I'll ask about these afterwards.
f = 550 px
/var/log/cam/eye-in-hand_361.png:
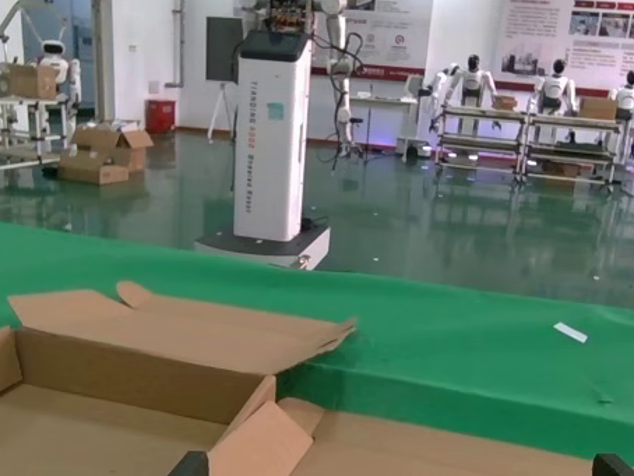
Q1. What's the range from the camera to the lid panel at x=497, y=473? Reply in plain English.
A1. 0.41 m.

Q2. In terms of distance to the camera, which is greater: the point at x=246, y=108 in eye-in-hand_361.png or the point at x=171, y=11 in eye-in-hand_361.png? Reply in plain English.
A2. The point at x=171, y=11 in eye-in-hand_361.png, it's more distant.

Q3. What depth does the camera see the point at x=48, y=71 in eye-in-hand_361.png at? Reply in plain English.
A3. It's 4.81 m away.

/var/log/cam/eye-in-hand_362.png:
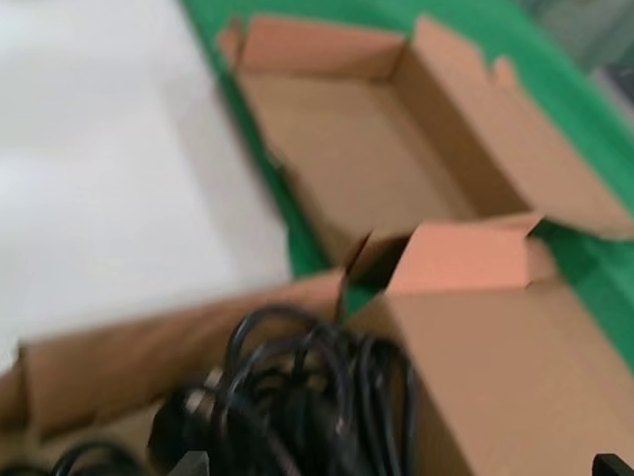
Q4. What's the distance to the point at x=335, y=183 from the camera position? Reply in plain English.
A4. 0.46 m.

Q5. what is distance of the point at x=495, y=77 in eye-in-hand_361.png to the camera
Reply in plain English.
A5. Roughly 6.03 m from the viewpoint.

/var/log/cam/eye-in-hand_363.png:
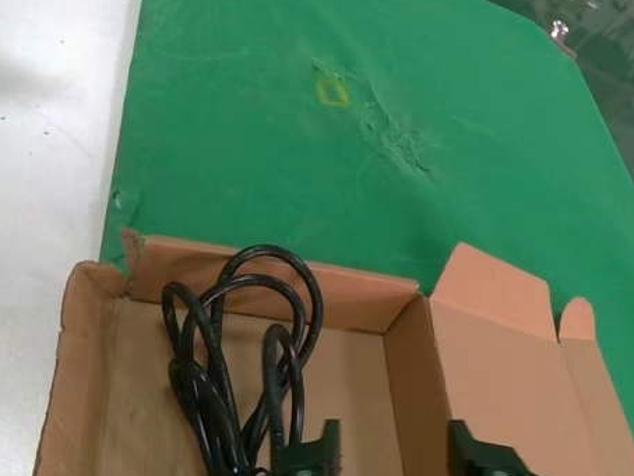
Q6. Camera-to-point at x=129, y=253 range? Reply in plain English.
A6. Estimated at 0.31 m.

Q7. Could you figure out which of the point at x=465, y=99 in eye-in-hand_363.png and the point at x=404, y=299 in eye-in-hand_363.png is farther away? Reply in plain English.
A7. Looks like the point at x=465, y=99 in eye-in-hand_363.png.

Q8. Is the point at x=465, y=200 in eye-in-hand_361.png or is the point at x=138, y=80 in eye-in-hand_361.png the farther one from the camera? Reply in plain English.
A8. The point at x=138, y=80 in eye-in-hand_361.png.

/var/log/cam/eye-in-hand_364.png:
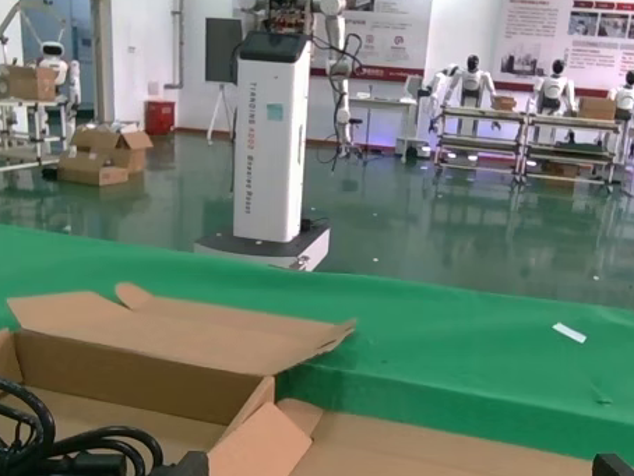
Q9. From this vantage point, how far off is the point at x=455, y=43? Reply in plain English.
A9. I'd estimate 6.07 m.

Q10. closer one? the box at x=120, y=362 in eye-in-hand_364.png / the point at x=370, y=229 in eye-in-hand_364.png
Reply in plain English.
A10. The box at x=120, y=362 in eye-in-hand_364.png is closest.

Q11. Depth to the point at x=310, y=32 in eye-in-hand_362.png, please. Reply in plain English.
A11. The camera is 0.51 m from the point at x=310, y=32 in eye-in-hand_362.png.

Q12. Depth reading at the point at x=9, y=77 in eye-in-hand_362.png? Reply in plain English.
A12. That's 0.42 m.

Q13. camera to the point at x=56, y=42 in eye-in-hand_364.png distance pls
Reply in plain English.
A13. The point at x=56, y=42 in eye-in-hand_364.png sits about 5.54 m away.

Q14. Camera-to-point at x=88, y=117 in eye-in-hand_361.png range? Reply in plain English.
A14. Estimated at 6.29 m.

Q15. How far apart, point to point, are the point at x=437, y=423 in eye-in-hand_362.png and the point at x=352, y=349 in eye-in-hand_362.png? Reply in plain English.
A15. It's about 0.06 m.

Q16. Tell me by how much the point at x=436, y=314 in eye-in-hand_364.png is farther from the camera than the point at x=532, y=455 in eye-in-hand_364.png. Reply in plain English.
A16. My estimate is 0.25 m.

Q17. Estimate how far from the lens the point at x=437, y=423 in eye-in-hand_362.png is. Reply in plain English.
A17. Roughly 0.31 m from the viewpoint.

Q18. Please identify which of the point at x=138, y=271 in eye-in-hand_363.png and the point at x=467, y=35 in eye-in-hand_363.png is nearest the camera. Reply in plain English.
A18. The closer one is the point at x=138, y=271 in eye-in-hand_363.png.

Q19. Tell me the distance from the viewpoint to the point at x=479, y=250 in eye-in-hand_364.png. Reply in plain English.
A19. Depth: 3.54 m.

